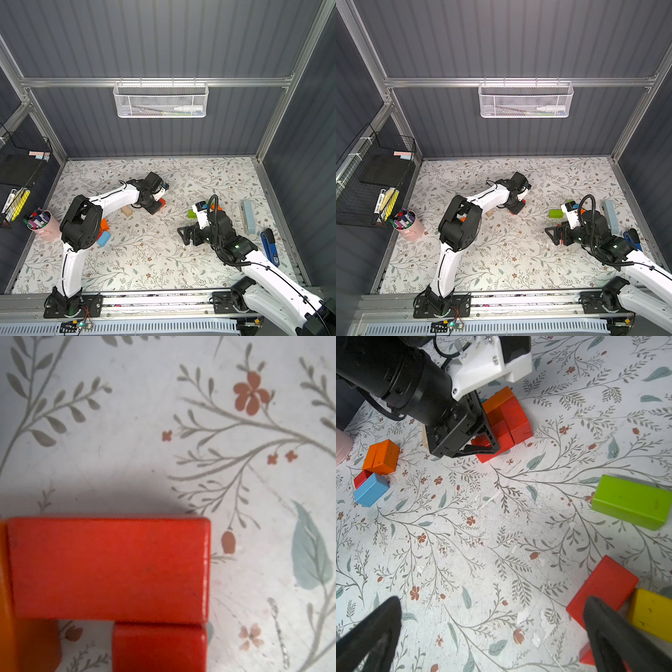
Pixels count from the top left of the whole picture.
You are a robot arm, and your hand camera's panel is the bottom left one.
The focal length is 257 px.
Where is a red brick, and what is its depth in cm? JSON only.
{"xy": [108, 566], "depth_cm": 7.4}
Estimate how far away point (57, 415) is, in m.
0.097
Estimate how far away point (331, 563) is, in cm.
9.9
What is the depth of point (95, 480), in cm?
10.0
